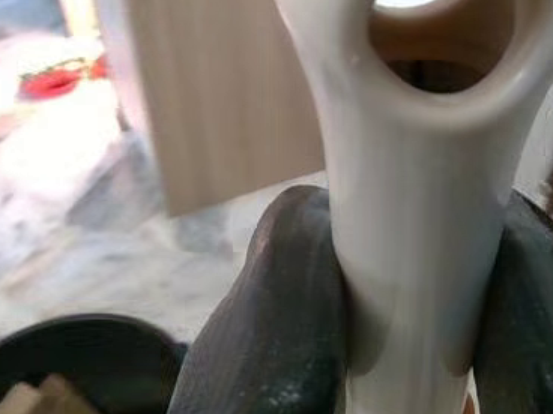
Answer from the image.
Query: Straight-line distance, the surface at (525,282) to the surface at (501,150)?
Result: 17 millimeters
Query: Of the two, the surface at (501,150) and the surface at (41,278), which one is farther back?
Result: the surface at (41,278)
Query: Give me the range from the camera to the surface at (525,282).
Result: 67 millimeters
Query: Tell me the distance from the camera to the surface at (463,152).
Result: 58 millimeters
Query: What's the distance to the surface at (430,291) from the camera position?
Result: 71 millimeters
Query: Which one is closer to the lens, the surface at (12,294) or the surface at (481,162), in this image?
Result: the surface at (481,162)
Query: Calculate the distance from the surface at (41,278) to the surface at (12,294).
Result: 53 millimeters
